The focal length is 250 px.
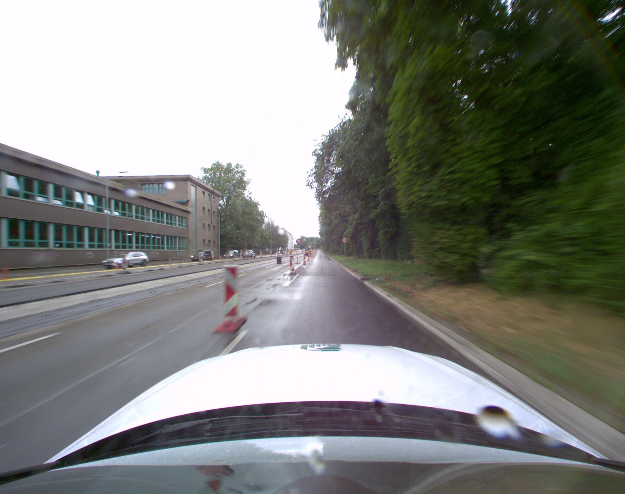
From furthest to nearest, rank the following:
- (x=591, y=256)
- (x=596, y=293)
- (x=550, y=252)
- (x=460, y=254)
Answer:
1. (x=460, y=254)
2. (x=550, y=252)
3. (x=591, y=256)
4. (x=596, y=293)

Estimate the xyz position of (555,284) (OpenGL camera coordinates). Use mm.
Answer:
(4772, -730, -4800)

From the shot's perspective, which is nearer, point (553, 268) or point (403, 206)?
point (553, 268)

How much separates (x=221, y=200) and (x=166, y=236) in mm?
36551

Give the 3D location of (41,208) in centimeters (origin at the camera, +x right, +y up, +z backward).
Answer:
(-2563, 355, -2426)

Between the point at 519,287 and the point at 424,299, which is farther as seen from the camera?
the point at 424,299

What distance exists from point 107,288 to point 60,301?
2.78 metres

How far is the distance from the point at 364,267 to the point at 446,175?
11.9 meters

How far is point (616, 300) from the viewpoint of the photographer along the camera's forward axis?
11.6ft

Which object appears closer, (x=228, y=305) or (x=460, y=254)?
(x=228, y=305)

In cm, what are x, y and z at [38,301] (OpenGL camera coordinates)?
(-833, -162, -777)

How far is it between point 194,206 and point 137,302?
2018 inches

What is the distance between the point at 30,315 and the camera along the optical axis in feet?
19.4

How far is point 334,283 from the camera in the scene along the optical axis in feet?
37.1

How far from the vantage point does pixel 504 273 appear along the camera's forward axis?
535cm

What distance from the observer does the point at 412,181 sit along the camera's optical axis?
732 centimetres

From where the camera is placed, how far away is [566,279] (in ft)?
14.6

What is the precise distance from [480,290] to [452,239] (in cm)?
146

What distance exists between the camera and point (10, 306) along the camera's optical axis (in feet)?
22.7

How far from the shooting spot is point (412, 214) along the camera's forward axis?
8.09m

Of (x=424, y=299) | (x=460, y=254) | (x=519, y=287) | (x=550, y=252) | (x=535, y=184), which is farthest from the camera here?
(x=535, y=184)

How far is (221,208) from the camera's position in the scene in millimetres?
73400

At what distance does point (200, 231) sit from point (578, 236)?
59.1 m
